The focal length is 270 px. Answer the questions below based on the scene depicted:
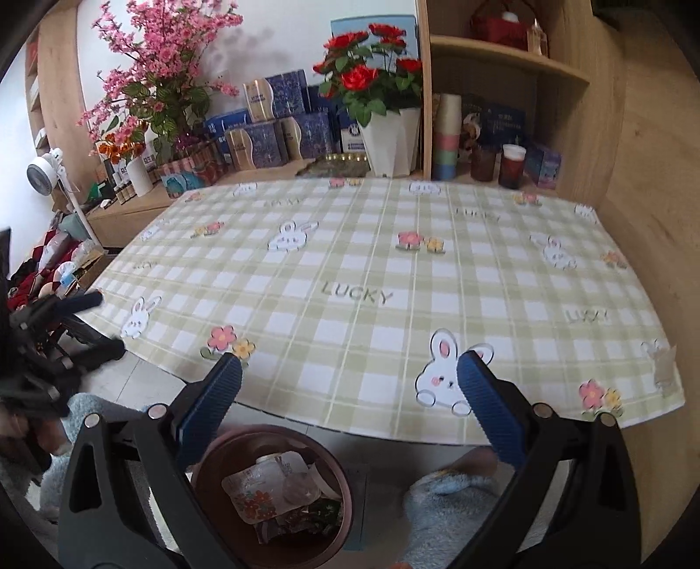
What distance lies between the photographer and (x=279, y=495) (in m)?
0.353

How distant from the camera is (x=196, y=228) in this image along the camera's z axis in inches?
21.44

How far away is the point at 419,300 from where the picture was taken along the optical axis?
1.088ft

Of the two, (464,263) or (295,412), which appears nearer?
(295,412)

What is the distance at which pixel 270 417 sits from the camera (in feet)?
2.296

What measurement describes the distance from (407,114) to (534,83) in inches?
22.14

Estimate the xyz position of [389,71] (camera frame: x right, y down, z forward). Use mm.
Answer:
(100, -540, 538)

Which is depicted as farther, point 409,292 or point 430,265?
point 430,265

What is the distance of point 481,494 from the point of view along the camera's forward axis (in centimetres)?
29.3

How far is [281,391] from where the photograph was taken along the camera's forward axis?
0.259 meters

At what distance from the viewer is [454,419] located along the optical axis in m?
0.219

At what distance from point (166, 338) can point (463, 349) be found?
392 mm

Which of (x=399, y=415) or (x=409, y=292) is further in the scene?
(x=409, y=292)

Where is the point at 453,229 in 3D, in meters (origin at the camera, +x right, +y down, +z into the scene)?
(0.178, -0.088, 0.440)

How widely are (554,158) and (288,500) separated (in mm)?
1031

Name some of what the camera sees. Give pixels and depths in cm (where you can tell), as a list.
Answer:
- wooden shelf (503, 57)
- white fan (45, 168)
- brown round bin (347, 512): 26.8 cm
- green checked cloth (350, 271): 38.3 cm

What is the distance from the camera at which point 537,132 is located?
0.653m

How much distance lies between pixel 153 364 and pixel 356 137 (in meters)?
0.870
